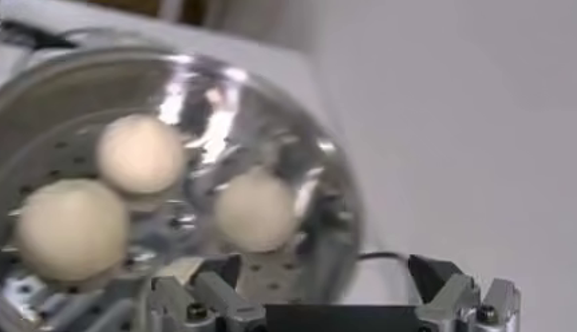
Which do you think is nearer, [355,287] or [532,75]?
[532,75]

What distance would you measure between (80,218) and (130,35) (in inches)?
21.28

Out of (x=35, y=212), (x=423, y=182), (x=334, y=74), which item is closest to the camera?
(x=35, y=212)

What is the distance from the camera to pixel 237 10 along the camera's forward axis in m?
1.600

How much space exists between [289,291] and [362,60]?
0.491m

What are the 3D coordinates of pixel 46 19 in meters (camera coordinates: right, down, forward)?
(-0.393, -0.238, 0.720)

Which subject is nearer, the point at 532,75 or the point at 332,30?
the point at 532,75

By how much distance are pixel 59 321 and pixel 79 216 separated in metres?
0.074

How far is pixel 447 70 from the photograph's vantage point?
55.3cm

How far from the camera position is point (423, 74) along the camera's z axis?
1.962 ft

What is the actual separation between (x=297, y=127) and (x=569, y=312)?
0.301m

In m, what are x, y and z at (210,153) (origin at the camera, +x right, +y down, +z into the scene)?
(-0.079, -0.013, 0.453)

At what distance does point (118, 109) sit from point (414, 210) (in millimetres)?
392

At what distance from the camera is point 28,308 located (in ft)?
1.009

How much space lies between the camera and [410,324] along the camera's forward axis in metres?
0.153

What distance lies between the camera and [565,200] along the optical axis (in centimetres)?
39.4

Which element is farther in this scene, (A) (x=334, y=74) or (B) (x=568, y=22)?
(A) (x=334, y=74)

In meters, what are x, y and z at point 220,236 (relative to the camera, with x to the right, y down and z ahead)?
(-0.060, 0.062, 0.394)

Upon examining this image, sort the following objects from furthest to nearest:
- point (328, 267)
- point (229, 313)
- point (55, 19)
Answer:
point (55, 19) → point (328, 267) → point (229, 313)

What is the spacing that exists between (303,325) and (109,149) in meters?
0.284

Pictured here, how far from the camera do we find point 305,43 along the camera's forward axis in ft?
3.247

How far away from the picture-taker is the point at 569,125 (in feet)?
1.295

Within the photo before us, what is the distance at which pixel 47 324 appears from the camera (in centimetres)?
30.5
